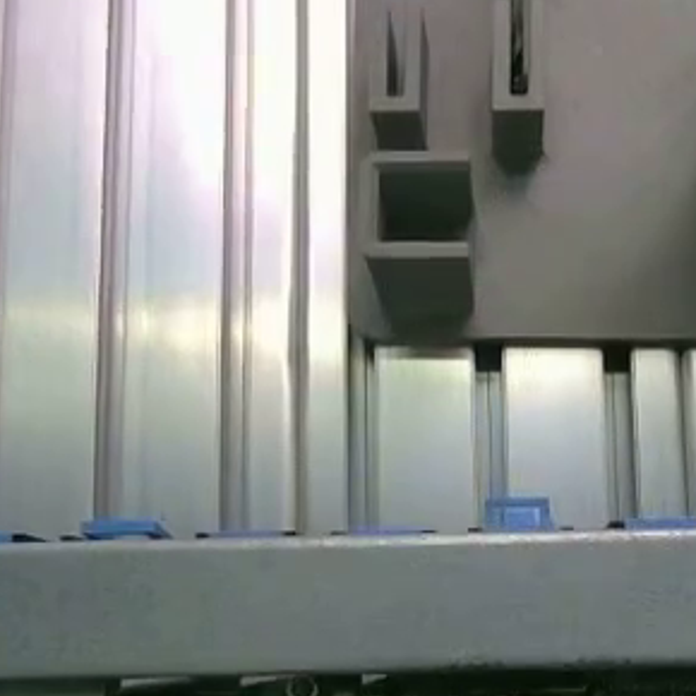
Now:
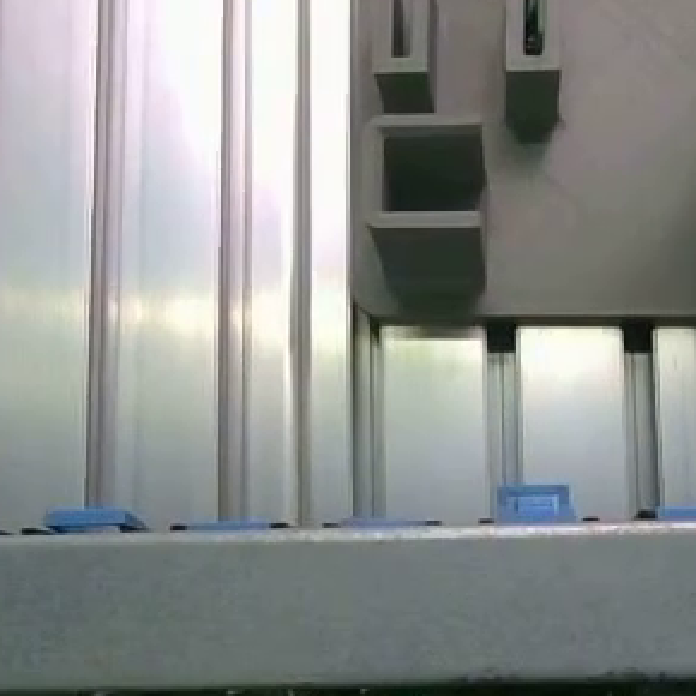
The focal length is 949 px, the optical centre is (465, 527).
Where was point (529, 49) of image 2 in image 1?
[514, 89]
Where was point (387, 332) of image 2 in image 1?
[381, 352]
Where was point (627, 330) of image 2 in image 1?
[607, 351]
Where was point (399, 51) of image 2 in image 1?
[393, 91]
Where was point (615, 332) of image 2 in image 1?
[596, 354]
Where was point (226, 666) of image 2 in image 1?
[250, 654]
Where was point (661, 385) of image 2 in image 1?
[638, 403]
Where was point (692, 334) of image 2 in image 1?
[668, 356]
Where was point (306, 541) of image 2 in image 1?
[318, 547]
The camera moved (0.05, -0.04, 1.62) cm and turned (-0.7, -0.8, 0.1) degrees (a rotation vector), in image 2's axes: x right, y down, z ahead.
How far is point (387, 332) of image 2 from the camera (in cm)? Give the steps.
In image 1: (381, 352)
Lens distortion: small
Without the rotation = (381, 352) rotated by (0.7, 0.8, -0.1) degrees = (394, 340)
Disparity in y = 340 - 332 = 8 px, too small to triangulate
Depth by eye: about 27.8 cm
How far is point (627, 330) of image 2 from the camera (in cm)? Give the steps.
In image 1: (607, 351)
Lens distortion: small
Without the rotation = (607, 351) rotated by (0.7, 0.8, -0.1) degrees = (621, 338)
Disparity in y = 338 - 330 = 8 px, too small to triangulate
Depth by eye: about 27.7 cm
